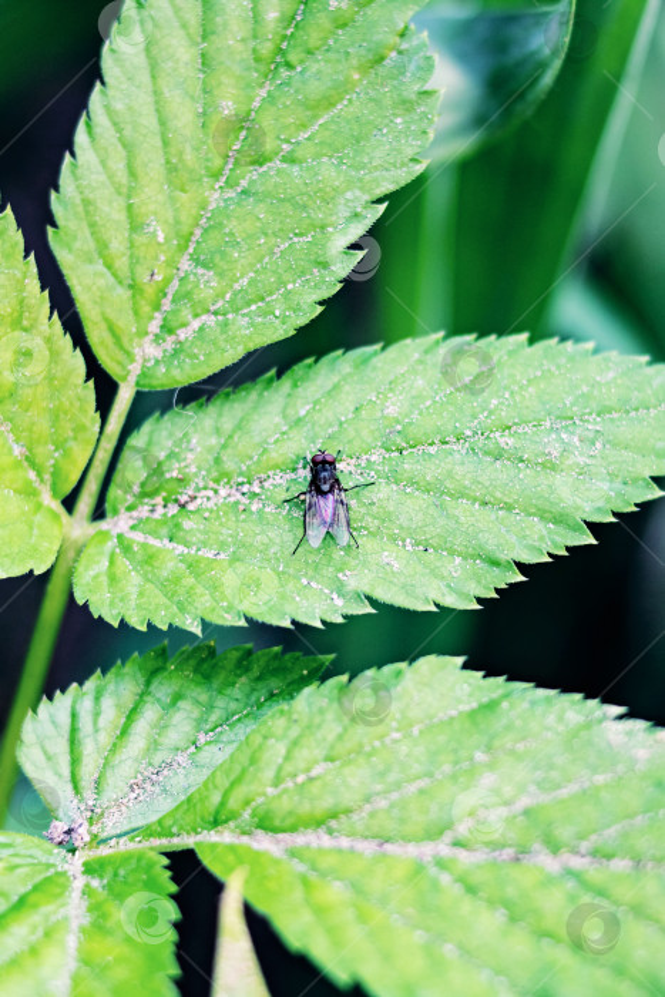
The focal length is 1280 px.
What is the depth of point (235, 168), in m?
0.09
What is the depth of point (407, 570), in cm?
8.6
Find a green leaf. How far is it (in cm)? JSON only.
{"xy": [141, 738], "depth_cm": 8.7}
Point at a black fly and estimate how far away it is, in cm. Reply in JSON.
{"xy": [326, 502], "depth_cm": 8.7}
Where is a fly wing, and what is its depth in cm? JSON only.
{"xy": [315, 517], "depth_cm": 8.8}
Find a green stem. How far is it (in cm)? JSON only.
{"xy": [104, 453], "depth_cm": 9.2}
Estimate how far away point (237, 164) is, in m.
0.09
